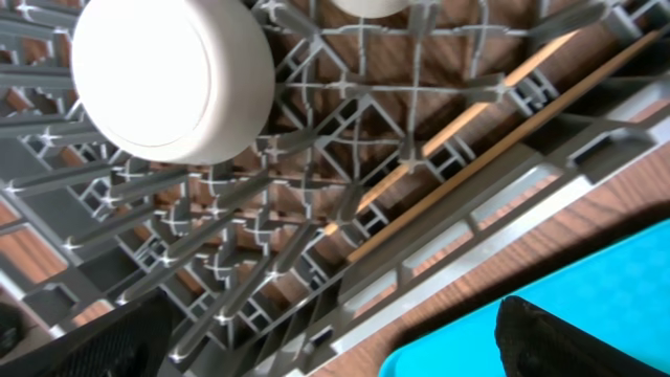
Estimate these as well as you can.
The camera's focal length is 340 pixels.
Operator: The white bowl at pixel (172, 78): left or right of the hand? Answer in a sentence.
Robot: Relative to the gripper, the white bowl at pixel (172, 78) is on the left.
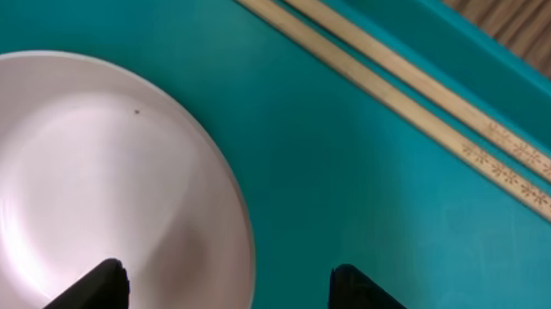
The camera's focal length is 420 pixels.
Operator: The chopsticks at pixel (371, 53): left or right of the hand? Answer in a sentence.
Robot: Relative to the gripper, the chopsticks at pixel (371, 53) is on the right.
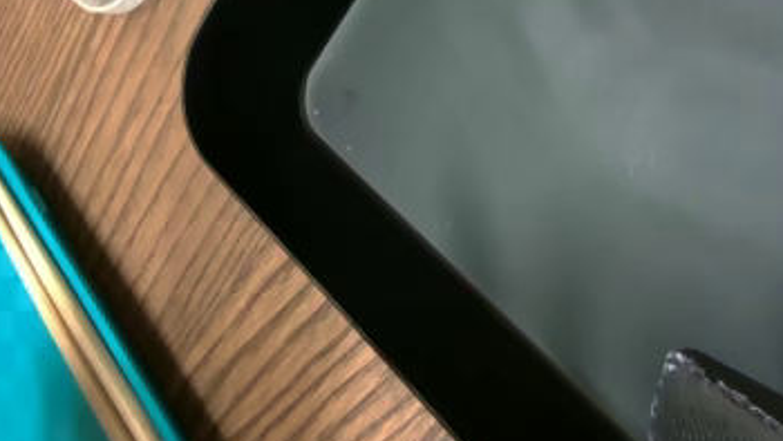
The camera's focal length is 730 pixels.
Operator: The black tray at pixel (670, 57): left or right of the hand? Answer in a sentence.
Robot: Relative to the gripper, the black tray at pixel (670, 57) is on the right.
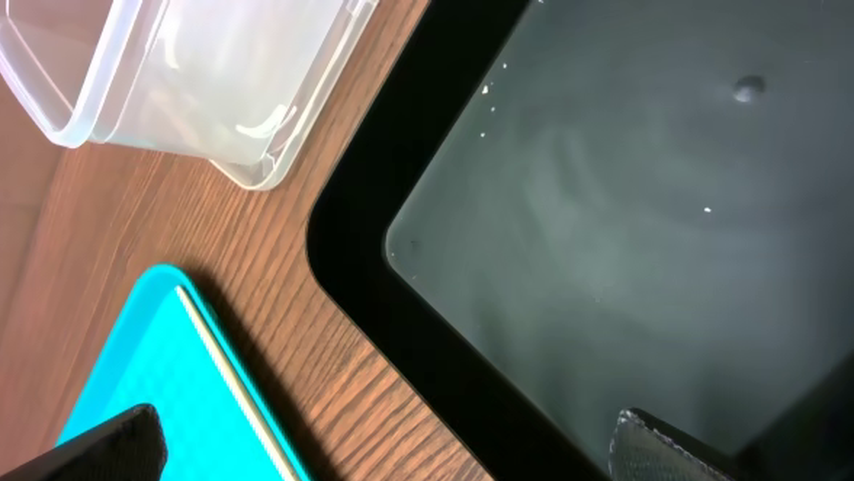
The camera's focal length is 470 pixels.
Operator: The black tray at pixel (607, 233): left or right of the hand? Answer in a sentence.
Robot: Relative to the gripper, the black tray at pixel (607, 233) is on the right.
